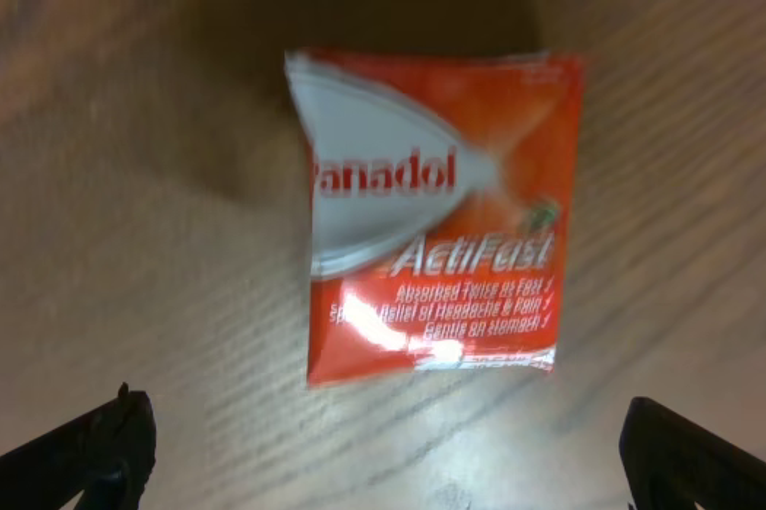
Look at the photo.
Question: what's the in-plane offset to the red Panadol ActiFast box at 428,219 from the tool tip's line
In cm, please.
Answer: 1.0 to the right, 3.4 up

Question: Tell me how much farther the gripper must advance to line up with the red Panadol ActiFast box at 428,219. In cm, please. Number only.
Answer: 3.2

